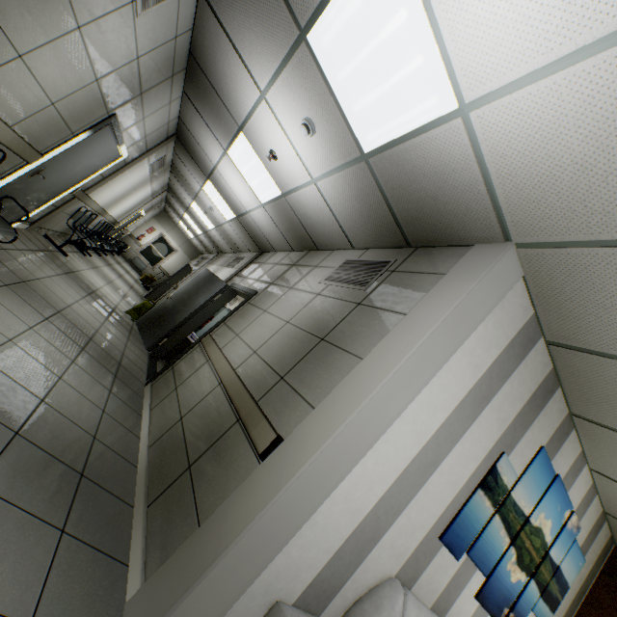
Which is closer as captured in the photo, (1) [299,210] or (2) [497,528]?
(2) [497,528]

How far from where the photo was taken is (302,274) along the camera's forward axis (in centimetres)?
451

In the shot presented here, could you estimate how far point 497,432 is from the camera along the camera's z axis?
2.57 m

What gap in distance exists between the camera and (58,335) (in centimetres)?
346

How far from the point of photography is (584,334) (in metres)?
2.30

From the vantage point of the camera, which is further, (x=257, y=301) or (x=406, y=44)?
(x=257, y=301)

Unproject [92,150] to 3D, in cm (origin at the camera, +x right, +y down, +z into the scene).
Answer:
(-313, -228, 446)

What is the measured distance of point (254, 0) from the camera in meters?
2.49

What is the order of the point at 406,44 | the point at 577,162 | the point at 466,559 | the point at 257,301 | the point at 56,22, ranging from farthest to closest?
the point at 257,301 > the point at 466,559 > the point at 56,22 > the point at 406,44 > the point at 577,162

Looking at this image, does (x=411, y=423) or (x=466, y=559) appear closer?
(x=411, y=423)

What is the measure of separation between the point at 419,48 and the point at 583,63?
849mm

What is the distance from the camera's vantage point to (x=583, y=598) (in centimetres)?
404

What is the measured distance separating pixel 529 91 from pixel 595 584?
599cm

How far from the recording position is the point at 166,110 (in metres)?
4.96

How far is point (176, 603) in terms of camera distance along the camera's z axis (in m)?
1.52

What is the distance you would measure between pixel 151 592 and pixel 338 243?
12.4ft

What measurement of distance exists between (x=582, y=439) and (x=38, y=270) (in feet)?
23.4

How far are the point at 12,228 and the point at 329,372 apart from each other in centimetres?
367

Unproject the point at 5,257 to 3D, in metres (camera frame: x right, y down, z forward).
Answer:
(-3.80, -0.63, 3.86)

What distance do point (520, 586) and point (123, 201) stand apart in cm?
1095

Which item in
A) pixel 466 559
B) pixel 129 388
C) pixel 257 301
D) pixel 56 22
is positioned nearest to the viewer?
pixel 56 22

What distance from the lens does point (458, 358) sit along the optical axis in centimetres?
221

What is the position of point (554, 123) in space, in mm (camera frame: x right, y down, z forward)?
(1265, -948, 1584)
